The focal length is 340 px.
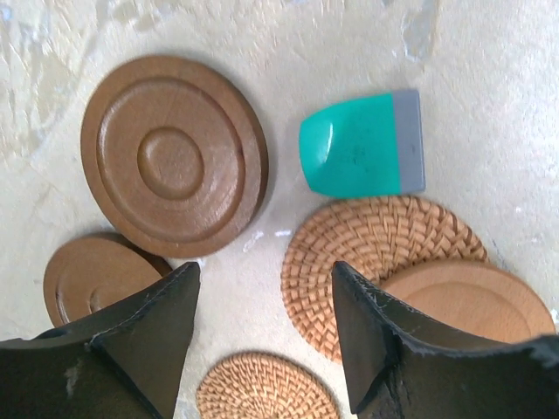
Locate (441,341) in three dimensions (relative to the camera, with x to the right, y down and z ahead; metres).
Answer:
(0.031, 0.025, 0.065)

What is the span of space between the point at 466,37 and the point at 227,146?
0.12 meters

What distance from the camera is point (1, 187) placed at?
0.23 meters

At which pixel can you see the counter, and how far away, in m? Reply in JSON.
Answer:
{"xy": [489, 96], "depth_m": 0.145}

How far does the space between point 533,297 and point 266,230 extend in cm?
13.5

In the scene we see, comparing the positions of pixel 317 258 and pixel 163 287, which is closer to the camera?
pixel 163 287

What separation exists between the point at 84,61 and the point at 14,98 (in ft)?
0.20

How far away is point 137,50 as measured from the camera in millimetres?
179

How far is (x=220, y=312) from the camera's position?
21.4 centimetres

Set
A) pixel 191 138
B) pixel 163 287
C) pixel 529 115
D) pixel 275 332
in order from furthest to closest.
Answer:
pixel 275 332, pixel 191 138, pixel 529 115, pixel 163 287

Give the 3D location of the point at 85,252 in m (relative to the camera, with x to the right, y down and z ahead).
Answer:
(-0.126, 0.026, 0.214)

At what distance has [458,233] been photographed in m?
0.16

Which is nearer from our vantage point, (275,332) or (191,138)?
(191,138)

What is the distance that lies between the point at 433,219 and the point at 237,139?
103 mm

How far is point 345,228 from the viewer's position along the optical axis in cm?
17.3

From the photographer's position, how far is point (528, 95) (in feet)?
0.47

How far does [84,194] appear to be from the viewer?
215mm

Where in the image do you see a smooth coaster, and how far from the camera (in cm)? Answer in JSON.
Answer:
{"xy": [476, 301], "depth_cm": 16.5}

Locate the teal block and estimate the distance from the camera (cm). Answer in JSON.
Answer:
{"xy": [362, 144], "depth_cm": 14.5}

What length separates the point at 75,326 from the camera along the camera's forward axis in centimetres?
7.9
